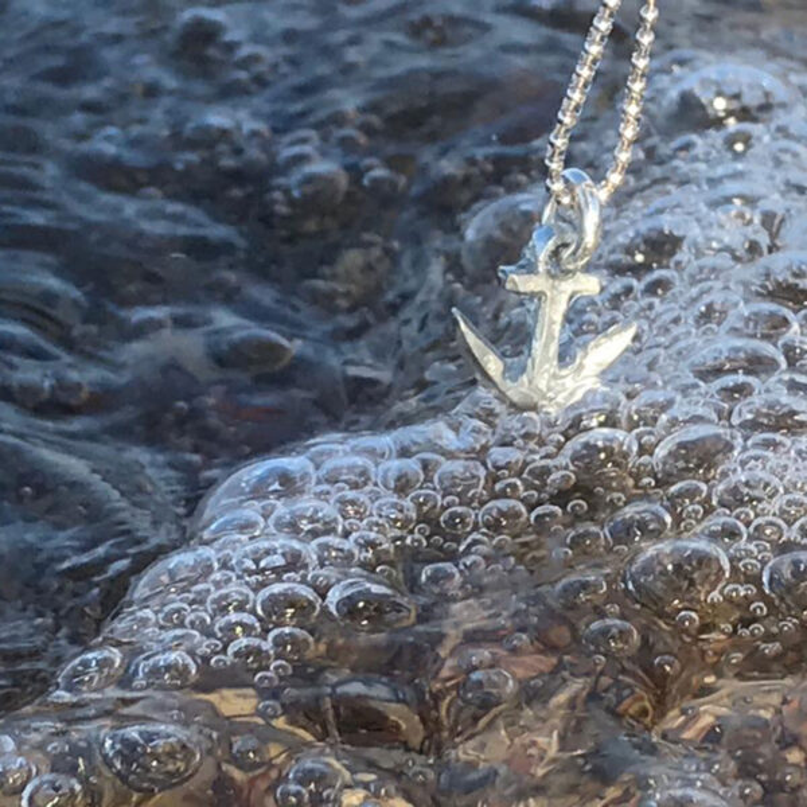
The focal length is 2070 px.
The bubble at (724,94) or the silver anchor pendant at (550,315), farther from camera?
bubble
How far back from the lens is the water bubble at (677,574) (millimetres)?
162
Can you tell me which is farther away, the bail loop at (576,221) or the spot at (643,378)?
spot at (643,378)
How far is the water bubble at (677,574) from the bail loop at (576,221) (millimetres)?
29
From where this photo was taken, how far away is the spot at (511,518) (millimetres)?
168
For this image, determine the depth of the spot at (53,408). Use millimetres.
176
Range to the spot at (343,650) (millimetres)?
156
